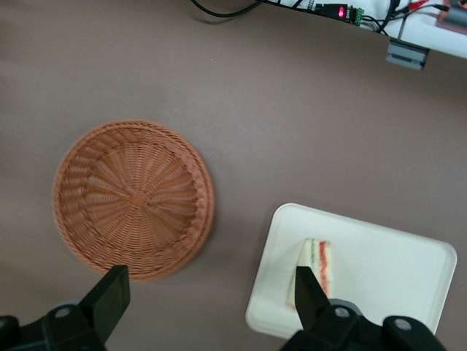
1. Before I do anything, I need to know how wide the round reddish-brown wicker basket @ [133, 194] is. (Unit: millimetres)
290
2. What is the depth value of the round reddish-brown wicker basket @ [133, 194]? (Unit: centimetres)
54.2
